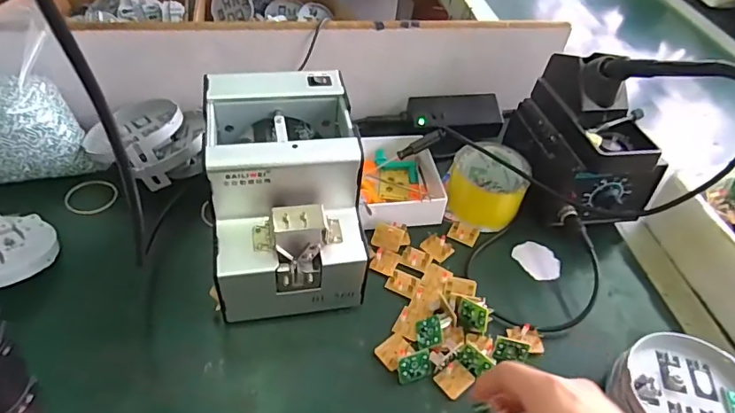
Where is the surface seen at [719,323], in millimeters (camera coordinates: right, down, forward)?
(351, 116, 494)

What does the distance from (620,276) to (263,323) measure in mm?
370

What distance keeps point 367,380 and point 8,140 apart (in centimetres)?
41.8

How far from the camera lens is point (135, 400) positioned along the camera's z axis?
38.7cm

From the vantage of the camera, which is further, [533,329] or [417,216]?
[417,216]

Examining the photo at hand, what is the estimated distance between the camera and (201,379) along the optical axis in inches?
16.15

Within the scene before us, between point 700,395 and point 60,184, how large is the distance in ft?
2.113

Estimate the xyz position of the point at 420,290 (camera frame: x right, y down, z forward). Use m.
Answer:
(0.051, 0.081, 0.481)

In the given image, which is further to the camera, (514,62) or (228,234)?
(514,62)

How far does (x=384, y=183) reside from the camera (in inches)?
22.78

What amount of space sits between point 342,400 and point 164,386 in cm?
14.4

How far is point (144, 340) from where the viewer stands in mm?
417

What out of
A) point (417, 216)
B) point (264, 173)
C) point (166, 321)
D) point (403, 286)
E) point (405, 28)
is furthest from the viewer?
point (405, 28)

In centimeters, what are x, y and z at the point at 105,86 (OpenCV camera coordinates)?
(-29.0, -13.3, 54.9)

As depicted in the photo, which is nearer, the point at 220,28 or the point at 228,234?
the point at 228,234

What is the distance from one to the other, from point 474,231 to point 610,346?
0.552ft

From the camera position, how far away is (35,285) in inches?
18.49

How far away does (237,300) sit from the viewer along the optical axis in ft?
1.441

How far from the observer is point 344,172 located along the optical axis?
41.2cm

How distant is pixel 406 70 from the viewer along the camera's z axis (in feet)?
2.058

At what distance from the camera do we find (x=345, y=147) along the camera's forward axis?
40.3 cm

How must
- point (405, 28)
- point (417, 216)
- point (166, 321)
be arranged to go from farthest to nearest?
point (405, 28), point (417, 216), point (166, 321)

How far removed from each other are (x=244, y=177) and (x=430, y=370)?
8.87 inches
